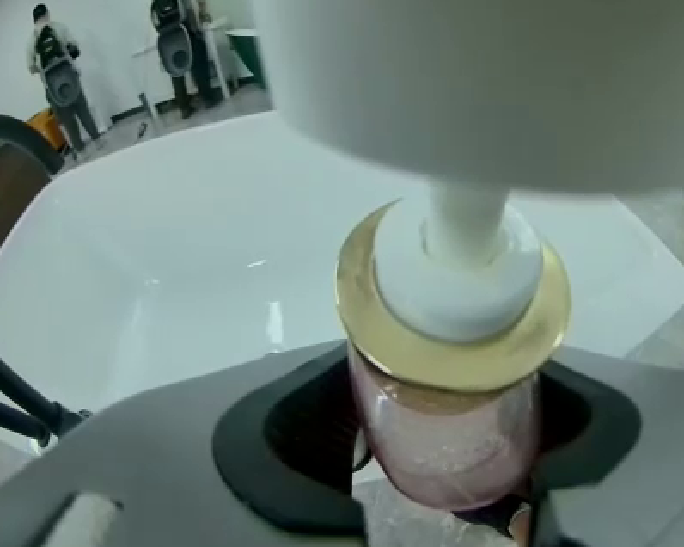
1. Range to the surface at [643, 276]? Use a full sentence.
The surface at [643, 276] appears at a camera distance of 22 cm.
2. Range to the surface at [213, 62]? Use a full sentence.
The surface at [213, 62] appears at a camera distance of 217 cm.
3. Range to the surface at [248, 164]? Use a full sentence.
The surface at [248, 164] appears at a camera distance of 70 cm.
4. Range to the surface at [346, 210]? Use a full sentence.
The surface at [346, 210] appears at a camera distance of 75 cm.
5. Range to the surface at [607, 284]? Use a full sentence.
The surface at [607, 284] appears at a camera distance of 25 cm.
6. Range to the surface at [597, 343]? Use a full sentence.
The surface at [597, 343] appears at a camera distance of 22 cm.
